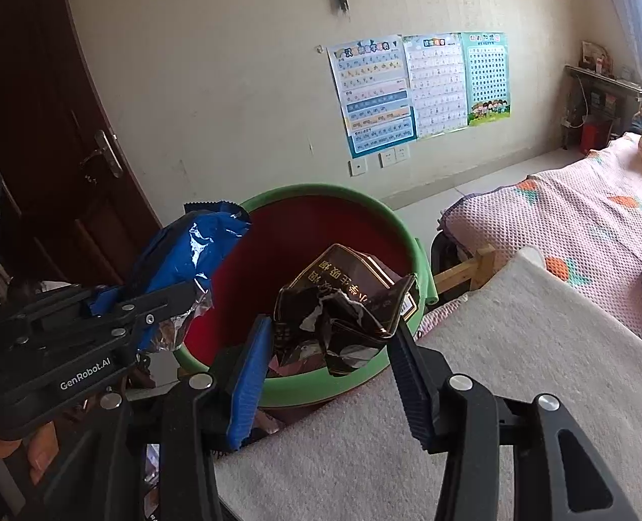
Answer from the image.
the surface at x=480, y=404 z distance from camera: 2.6 in
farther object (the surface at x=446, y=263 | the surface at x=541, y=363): The surface at x=446, y=263
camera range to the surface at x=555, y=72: 56.8 in
